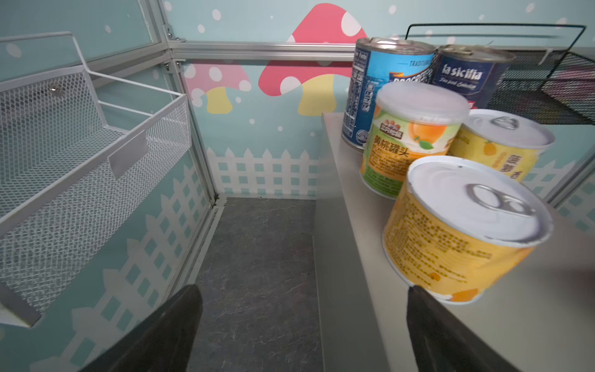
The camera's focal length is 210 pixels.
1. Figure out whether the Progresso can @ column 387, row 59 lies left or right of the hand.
right
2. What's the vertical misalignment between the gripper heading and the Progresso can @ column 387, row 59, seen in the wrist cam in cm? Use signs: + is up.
9.4
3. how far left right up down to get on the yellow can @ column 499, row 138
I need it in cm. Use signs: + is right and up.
(17.8, 3.5)
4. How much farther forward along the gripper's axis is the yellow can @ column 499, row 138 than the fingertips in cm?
11.7
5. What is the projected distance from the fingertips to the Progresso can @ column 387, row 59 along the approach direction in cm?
17.6
